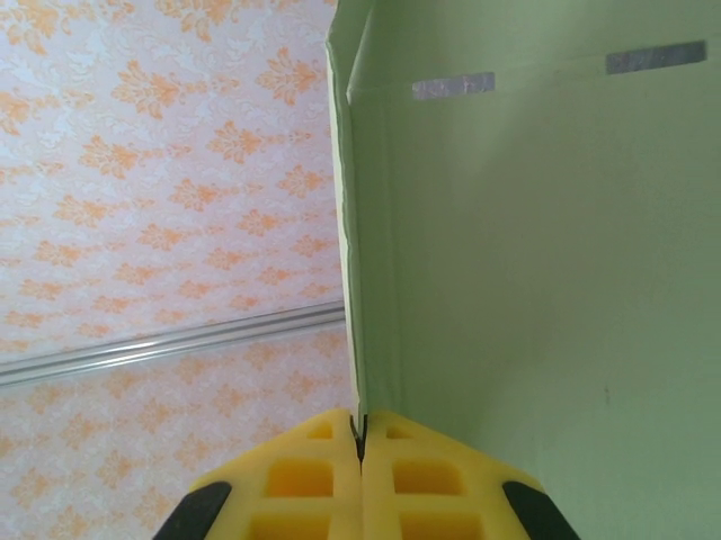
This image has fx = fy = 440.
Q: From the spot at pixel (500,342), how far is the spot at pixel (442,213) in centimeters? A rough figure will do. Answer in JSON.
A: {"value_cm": 4}
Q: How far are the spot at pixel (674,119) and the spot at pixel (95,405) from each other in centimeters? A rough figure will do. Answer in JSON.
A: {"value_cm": 88}
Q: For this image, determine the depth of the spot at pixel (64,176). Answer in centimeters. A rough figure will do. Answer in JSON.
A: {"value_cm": 44}
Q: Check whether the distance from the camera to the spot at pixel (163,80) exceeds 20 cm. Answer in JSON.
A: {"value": true}
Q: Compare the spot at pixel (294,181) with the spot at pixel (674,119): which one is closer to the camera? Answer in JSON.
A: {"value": "spot at pixel (674,119)"}
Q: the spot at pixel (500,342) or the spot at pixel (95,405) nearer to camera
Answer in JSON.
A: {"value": "spot at pixel (500,342)"}
